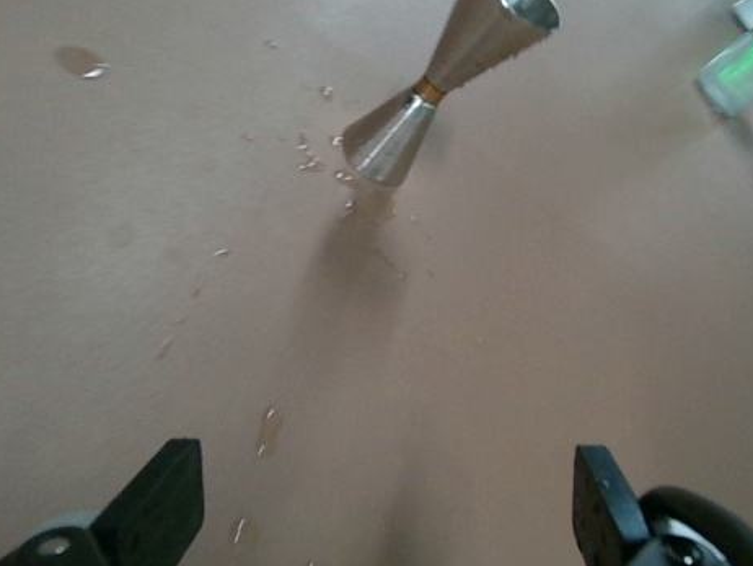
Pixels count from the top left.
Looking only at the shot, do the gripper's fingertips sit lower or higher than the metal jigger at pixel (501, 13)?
Lower
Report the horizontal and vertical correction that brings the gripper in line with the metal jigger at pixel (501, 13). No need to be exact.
Right by 4cm, then up by 14cm
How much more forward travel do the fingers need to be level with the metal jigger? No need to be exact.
10cm
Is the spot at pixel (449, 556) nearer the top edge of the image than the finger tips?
No
